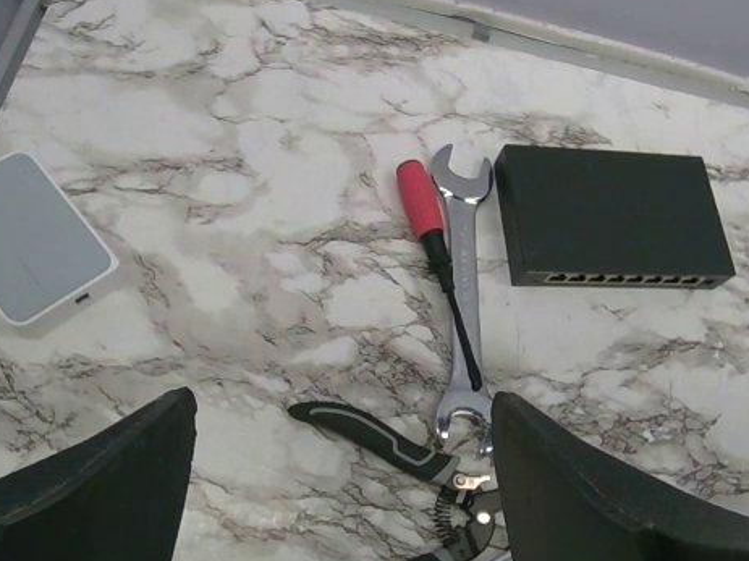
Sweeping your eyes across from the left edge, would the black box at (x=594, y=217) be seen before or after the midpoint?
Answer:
after
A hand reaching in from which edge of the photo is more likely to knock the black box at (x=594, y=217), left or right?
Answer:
right
